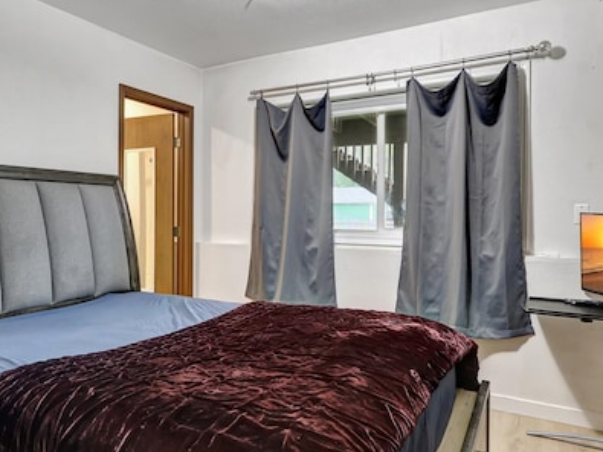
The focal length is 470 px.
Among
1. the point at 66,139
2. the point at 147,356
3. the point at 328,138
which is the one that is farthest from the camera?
the point at 328,138

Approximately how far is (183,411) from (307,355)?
57 cm

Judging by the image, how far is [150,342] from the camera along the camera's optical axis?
180 cm

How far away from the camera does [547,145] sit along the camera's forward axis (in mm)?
3029

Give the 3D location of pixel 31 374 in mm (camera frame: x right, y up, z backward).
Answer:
(-825, -453, -1365)

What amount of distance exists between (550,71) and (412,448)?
2.55m

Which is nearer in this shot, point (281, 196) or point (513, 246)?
point (513, 246)

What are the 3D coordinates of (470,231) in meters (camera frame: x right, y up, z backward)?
(1.06, -0.03, -3.11)

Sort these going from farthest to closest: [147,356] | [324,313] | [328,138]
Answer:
[328,138] → [324,313] → [147,356]

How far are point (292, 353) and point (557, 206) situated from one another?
2163 mm

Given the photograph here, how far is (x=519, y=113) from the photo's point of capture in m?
3.06

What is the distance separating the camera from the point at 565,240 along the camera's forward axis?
300cm

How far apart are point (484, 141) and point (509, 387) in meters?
1.55

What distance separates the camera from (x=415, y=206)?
327 cm

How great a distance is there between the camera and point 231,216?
162 inches

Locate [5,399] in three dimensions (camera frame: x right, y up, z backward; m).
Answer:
(-0.85, -0.50, -1.28)

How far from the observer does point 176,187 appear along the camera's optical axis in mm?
4071

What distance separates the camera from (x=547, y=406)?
9.88 ft

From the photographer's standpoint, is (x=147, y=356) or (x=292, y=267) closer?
(x=147, y=356)

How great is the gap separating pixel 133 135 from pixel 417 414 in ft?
12.6

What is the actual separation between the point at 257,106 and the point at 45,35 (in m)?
1.65

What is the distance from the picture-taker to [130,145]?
14.3 feet

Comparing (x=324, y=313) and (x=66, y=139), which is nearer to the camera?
(x=324, y=313)
